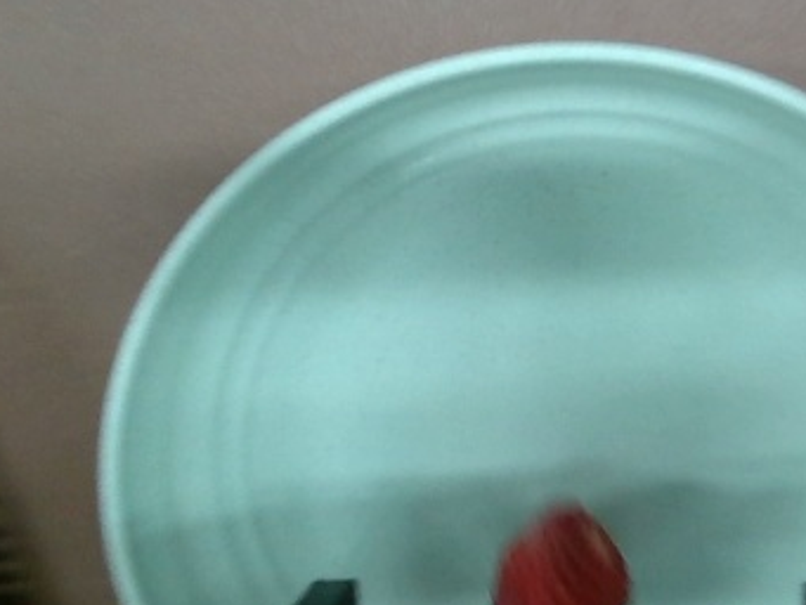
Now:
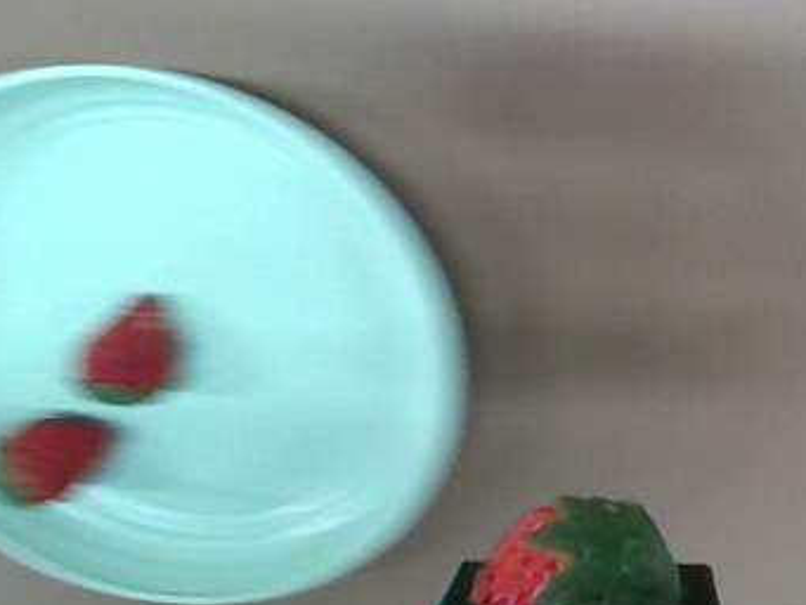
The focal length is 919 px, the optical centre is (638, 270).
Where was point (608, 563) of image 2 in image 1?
moved
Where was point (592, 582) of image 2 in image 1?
moved
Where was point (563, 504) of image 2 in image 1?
moved
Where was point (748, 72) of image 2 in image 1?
out of view
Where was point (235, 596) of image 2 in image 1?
out of view
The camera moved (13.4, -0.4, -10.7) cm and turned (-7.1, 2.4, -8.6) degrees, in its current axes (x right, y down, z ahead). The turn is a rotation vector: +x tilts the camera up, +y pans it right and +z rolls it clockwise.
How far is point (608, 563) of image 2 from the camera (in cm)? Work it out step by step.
In image 1: it moved, so can't triangulate
Depth by eye ≈ 13.6 cm
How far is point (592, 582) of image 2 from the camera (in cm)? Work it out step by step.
In image 1: it moved, so can't triangulate
Depth by eye ≈ 13.4 cm
